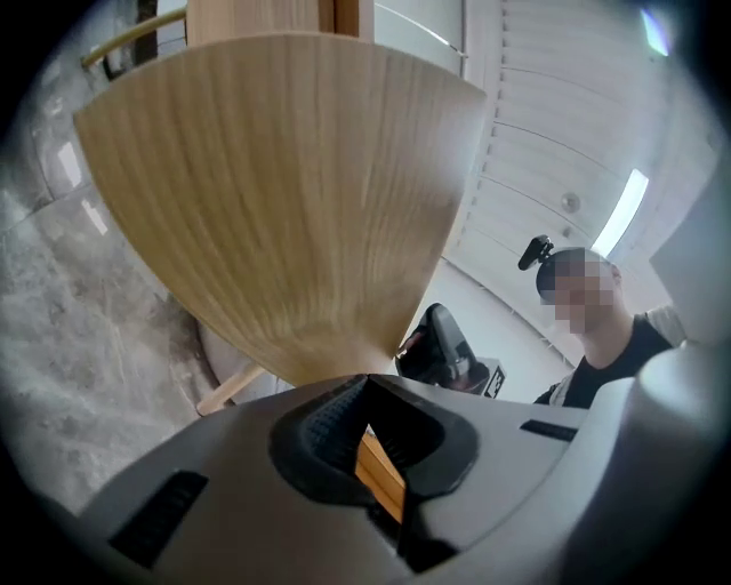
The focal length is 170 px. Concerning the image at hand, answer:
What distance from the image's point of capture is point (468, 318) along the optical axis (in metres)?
1.920

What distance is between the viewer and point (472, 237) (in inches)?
87.39

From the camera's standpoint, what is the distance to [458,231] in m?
2.334

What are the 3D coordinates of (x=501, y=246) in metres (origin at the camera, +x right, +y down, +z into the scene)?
(1.836, -0.642, 1.947)

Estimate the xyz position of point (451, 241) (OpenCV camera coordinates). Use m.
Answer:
(1.353, -0.825, 2.520)

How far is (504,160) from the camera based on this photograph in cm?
136.1

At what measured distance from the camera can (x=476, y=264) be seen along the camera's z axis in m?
2.333

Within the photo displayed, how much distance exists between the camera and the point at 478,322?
188.7 centimetres

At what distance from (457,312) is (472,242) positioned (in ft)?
3.678

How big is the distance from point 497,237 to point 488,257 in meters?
0.343

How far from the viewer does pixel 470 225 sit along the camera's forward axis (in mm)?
2157

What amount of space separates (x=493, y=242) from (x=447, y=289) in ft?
3.136

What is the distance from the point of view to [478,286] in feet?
7.353

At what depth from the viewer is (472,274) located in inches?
91.92

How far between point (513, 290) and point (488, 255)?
0.632 m

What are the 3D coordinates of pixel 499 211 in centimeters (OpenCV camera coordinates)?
(168.6, -103.5, 174.7)

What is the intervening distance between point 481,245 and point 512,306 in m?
0.995
